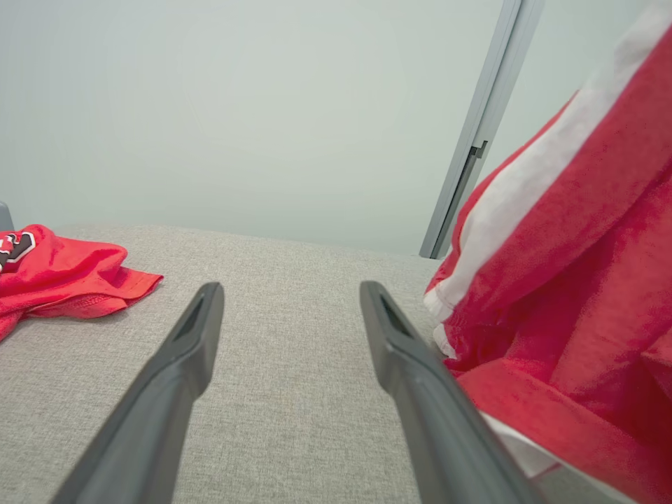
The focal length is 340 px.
* **less depth (the spot at [248, 432] vs the spot at [239, 285]):** spot at [248, 432]
* **the spot at [213, 444] vs the spot at [321, 416] closest:** spot at [213, 444]
* **the spot at [330, 17] depth value (centimeters):** 60.0
* **deeper of the spot at [148, 19] and the spot at [32, 229]:** spot at [148, 19]
* **direct distance the spot at [239, 285]–the spot at [148, 19] (centimeters):** 55.3
* **the spot at [248, 432] to the spot at [330, 17] straight line (centimeters):** 65.4
